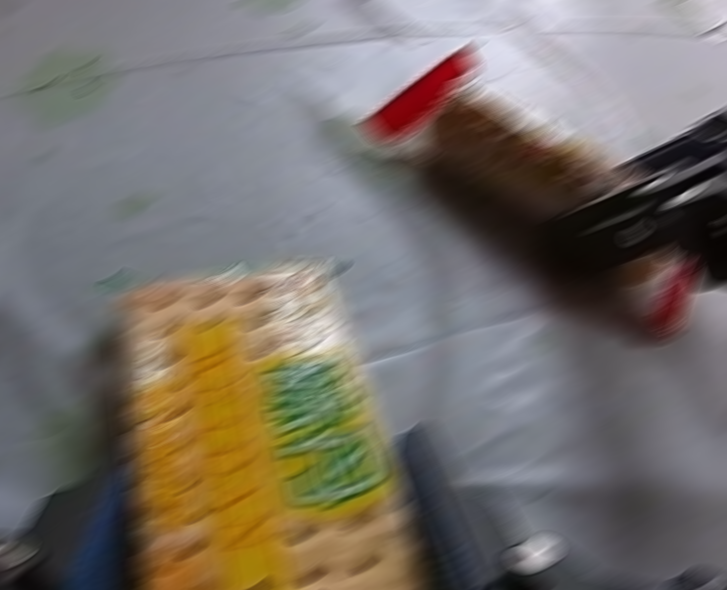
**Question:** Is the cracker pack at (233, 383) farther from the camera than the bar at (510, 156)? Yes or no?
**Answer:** No

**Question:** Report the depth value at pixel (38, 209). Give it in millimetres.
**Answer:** 166

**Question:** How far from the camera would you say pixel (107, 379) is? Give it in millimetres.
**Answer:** 130

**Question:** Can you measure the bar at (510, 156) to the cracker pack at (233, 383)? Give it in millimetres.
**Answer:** 115

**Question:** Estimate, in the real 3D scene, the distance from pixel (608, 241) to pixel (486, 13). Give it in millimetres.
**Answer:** 205

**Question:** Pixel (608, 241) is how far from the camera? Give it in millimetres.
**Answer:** 153

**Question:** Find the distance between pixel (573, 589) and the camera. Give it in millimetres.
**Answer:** 69

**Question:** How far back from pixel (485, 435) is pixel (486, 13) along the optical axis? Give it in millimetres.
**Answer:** 166

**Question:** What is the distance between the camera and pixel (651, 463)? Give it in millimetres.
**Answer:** 133

